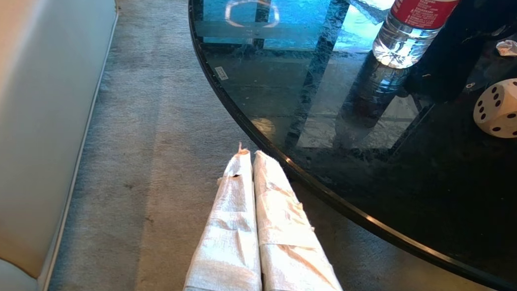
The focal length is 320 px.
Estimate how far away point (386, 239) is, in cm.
31.2
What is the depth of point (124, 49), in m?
1.075
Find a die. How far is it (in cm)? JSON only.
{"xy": [503, 109], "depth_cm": 34.1}
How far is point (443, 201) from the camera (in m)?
0.322
